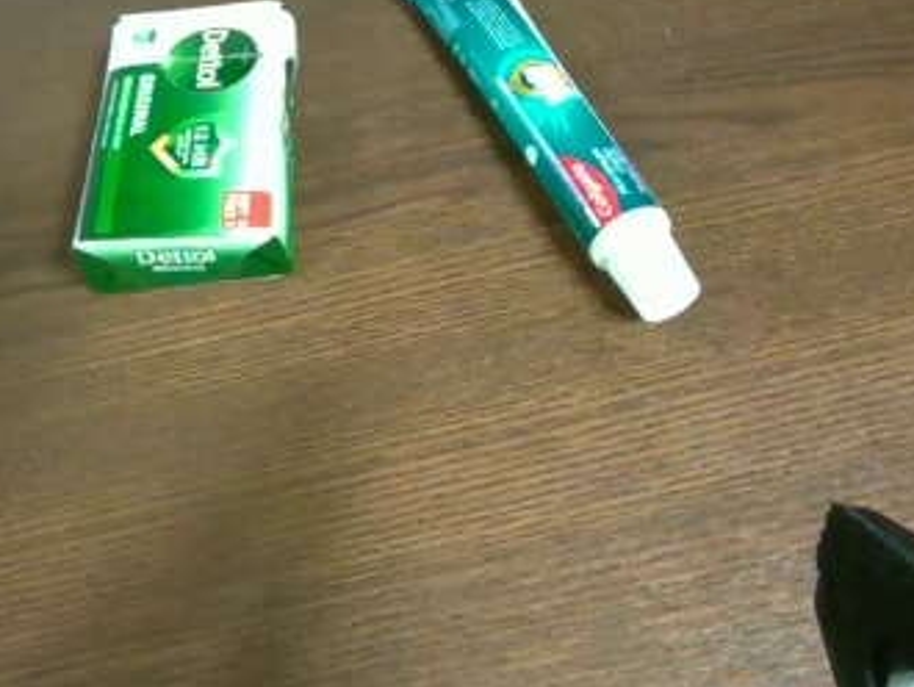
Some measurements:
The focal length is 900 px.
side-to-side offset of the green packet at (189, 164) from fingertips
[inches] Something like 1.7 in left.
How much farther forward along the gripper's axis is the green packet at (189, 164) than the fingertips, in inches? Approximately 6.3 in.
